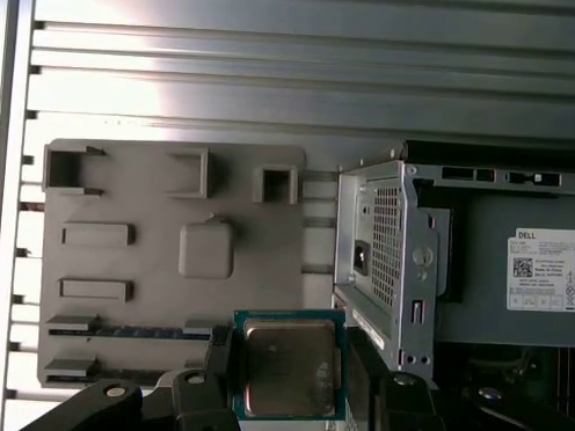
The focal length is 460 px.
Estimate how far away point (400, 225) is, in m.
0.230
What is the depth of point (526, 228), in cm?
23.8
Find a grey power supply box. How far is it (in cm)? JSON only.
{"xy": [468, 245], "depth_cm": 23.7}
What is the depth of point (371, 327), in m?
0.266
